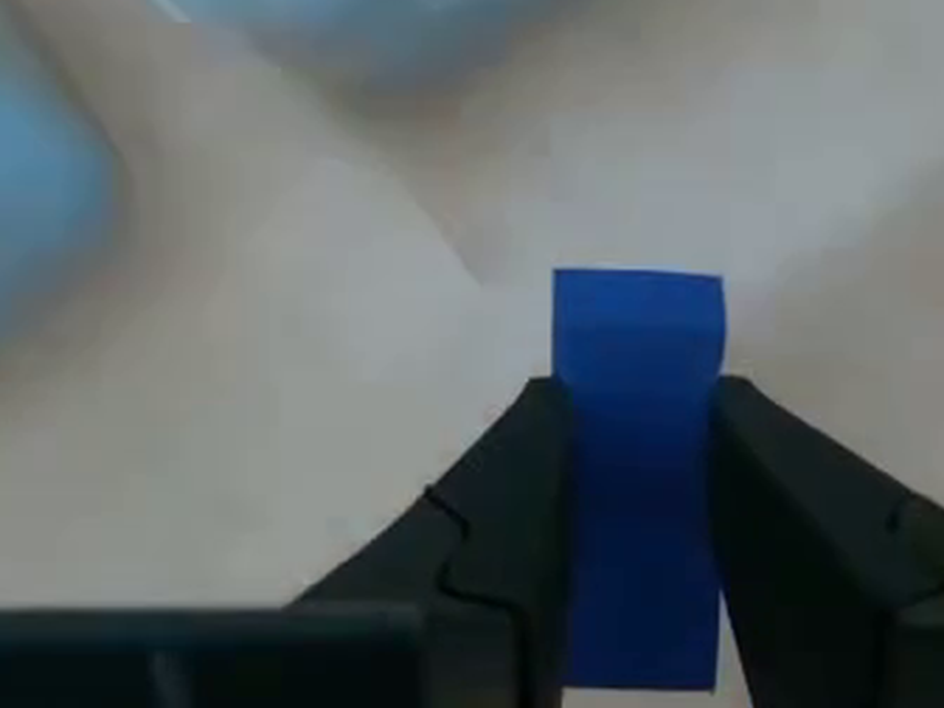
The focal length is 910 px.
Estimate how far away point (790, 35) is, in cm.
23.2
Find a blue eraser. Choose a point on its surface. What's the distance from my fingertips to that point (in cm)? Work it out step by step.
Where the fingertips would meet: at (642, 426), depth: about 11.0 cm
Blue eraser: at (639, 428), depth: about 9.8 cm
Forward = object depth - fingertip depth = 9.8 - 11.0 = -1.2 cm
Right of the fingertips: about -0.1 cm
Down from the fingertips: about -0.2 cm
Distance = sqrt(forward^2 + right^2 + down^2) = sqrt((-1.2)^2 + (-0.1)^2 + (-0.2)^2) = 1.2 cm
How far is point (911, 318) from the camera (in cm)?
22.1
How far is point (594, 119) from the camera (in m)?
0.233
